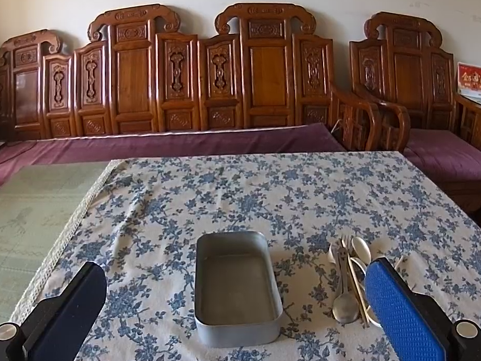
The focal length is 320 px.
The depth of the metal spoon located at 344,309 is 45.8 cm.
Edge to edge, the metal tray located at 237,295 spans 13.6 cm.
From the lens, the metal tray located at 237,295 is about 50.4 cm away.
